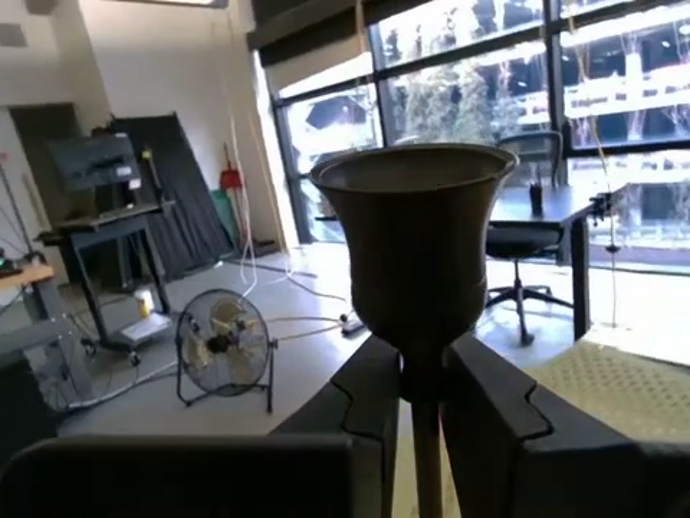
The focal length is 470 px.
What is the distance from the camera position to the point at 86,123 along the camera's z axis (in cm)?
489.9

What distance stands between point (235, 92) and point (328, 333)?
10.131 ft

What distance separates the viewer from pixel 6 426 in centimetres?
219.8

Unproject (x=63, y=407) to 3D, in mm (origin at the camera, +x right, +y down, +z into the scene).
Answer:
(-1472, 783, 2506)

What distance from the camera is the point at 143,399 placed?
2.648 meters

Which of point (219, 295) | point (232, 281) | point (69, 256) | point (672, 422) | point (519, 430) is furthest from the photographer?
point (232, 281)

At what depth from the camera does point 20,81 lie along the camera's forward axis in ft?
14.999

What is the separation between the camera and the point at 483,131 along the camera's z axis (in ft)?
11.600

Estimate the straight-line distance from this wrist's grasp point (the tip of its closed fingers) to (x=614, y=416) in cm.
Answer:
35.5

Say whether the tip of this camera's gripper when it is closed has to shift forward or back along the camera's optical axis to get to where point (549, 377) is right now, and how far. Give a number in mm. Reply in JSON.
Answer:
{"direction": "forward", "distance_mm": 335}

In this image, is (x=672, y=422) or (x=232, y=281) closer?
(x=672, y=422)

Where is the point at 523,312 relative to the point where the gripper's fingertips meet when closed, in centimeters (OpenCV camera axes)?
(104.8, 30.1, 259.2)

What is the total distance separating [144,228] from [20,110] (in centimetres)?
243.3

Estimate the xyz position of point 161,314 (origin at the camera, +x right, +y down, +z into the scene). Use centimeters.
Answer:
(-137.0, 41.7, 356.7)

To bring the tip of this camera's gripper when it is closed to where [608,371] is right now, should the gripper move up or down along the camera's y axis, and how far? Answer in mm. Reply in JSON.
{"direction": "down", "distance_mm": 90}

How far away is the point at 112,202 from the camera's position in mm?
3250

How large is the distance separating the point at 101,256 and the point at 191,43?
2.328m

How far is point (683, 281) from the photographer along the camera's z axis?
2785mm

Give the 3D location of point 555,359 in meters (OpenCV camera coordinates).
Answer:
(0.222, 0.105, 0.475)

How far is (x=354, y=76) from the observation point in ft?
13.470

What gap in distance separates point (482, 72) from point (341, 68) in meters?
1.334

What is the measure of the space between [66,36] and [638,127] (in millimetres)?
5008

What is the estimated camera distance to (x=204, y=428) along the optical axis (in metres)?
2.268

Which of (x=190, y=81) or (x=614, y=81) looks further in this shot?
(x=190, y=81)

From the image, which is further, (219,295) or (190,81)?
(190,81)

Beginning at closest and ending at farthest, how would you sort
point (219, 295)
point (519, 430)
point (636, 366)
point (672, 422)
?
point (519, 430)
point (672, 422)
point (636, 366)
point (219, 295)

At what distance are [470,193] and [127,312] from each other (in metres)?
4.219
